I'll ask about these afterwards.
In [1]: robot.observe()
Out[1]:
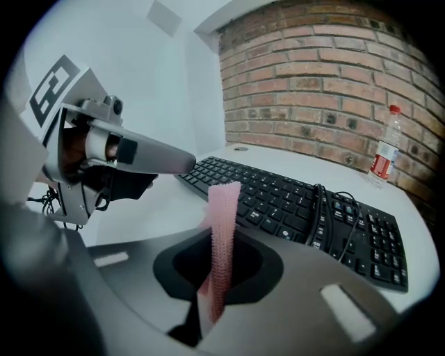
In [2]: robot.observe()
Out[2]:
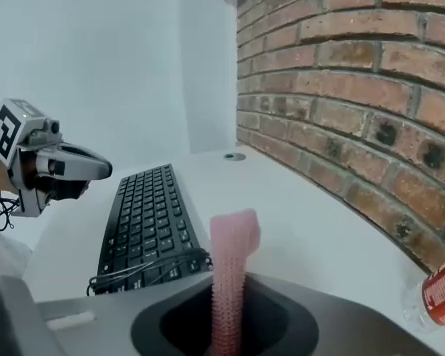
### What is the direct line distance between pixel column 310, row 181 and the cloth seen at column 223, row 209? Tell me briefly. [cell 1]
Approximately 23.3 centimetres.

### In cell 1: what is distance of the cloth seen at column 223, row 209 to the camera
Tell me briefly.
About 8.5 centimetres from the camera.

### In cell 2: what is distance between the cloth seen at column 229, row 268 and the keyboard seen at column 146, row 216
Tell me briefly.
Somewhere around 16.9 centimetres.

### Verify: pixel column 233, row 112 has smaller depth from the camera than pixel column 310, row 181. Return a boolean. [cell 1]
False

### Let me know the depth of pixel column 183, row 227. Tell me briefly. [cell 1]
Roughly 13.5 centimetres from the viewpoint.

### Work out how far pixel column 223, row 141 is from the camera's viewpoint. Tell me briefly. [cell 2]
It's 64.6 centimetres away.

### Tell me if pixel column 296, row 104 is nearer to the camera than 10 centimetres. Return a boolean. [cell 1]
False

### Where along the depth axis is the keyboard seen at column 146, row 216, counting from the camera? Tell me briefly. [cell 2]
About 20.0 centimetres.

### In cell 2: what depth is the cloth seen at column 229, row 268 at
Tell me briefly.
Around 7.4 centimetres.

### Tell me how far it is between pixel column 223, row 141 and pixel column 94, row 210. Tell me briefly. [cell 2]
They're about 51.8 centimetres apart.

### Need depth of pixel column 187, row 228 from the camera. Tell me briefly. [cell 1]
13.4 centimetres, roughly.

